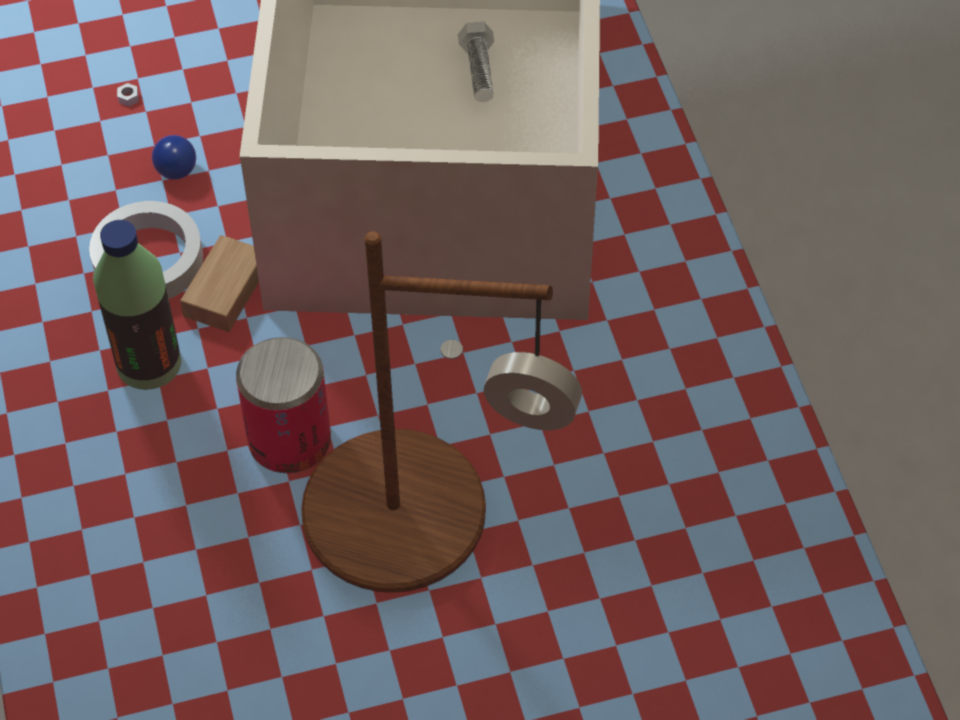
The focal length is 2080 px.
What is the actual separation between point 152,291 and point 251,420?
13.9cm

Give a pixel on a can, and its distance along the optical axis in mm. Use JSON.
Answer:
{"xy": [284, 404], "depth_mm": 1737}

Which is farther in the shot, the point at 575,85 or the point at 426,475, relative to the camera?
the point at 575,85

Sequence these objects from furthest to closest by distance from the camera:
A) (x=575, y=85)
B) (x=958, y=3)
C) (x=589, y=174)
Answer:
(x=958, y=3), (x=575, y=85), (x=589, y=174)

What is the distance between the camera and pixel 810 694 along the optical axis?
170.4 centimetres

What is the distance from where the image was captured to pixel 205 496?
1814mm

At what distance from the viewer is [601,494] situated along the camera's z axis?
1.813 metres

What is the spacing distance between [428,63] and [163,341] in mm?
447

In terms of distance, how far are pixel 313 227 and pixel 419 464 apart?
0.227m

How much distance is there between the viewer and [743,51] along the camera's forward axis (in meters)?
3.121

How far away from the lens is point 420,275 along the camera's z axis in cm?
187.2

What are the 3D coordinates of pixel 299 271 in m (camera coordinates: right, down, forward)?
(-0.162, -0.080, 1.875)

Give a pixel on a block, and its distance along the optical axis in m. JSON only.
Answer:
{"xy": [222, 284], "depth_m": 1.911}

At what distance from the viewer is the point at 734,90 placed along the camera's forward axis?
307.7 centimetres

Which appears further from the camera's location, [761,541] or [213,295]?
[213,295]

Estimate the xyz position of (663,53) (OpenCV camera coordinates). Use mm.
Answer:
(275, -459, 3119)

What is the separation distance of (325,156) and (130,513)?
1.163ft

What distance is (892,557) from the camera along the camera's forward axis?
2.630m

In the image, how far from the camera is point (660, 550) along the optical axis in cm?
178.1
